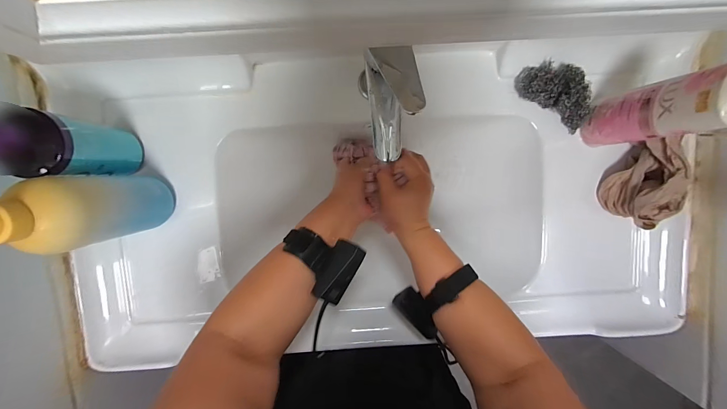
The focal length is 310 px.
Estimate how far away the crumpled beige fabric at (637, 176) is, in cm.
43.9
